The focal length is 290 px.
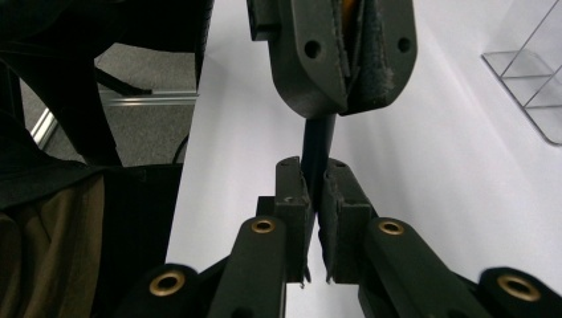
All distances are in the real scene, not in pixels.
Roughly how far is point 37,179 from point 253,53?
0.26 m

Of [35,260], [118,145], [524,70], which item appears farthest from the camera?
[118,145]

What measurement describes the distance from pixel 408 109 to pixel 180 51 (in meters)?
1.06

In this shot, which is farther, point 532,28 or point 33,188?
point 33,188

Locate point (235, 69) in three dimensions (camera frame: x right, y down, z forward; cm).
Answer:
(-4.6, -9.4, 29.7)

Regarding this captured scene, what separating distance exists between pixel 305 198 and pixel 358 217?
15 mm

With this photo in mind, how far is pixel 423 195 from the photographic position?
0.21 meters

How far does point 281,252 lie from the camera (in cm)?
6.4

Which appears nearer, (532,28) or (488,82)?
(532,28)

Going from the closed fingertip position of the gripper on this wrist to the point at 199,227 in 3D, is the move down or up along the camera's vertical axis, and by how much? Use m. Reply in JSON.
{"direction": "down", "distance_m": 0.038}

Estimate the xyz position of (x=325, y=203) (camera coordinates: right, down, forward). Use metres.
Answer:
(0.015, 0.014, 0.093)

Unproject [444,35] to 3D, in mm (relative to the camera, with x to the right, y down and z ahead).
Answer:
(189, -144, 328)

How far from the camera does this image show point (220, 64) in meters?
0.30

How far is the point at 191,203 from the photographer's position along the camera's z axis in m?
0.21

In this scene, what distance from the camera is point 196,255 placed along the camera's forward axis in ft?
0.61

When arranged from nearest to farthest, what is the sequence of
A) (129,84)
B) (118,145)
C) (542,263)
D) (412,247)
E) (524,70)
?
1. (412,247)
2. (542,263)
3. (524,70)
4. (118,145)
5. (129,84)

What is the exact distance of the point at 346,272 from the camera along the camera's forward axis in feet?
0.27

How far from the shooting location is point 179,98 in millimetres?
1128

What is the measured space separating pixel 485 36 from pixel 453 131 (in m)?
0.17

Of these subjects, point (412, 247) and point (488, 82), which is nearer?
point (412, 247)

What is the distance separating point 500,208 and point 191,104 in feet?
3.50

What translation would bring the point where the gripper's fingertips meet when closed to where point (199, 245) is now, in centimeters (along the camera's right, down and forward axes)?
(-6.2, 4.9, 7.8)

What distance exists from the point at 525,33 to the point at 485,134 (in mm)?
108

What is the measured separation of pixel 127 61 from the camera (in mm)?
1285

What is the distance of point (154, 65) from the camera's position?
49.70 inches

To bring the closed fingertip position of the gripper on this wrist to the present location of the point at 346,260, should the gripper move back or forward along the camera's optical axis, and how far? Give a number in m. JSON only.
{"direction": "back", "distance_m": 0.031}

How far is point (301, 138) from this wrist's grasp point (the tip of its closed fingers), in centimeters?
13.2
